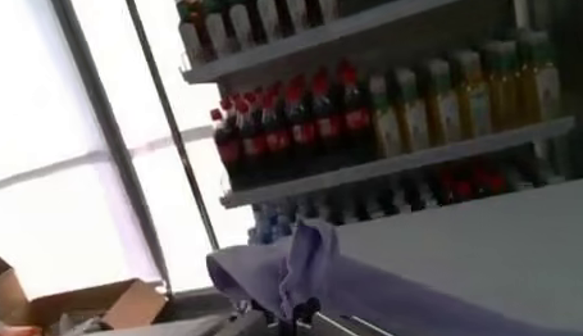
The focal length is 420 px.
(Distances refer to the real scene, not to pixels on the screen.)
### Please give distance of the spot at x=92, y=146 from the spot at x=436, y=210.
The vector from the spot at x=92, y=146 to the spot at x=436, y=210 has a length of 1.777 m.

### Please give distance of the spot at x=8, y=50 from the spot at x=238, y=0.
The vector from the spot at x=8, y=50 to the spot at x=238, y=0 has a length of 1.368 m.

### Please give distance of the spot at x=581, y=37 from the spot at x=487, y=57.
The vector from the spot at x=581, y=37 to the spot at x=487, y=57 has a length of 0.267 m.

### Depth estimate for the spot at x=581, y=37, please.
From the viewpoint of this photo, the spot at x=581, y=37 is 1.131 m away.

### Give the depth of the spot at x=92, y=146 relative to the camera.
In camera coordinates, the spot at x=92, y=146 has a depth of 1.941 m.

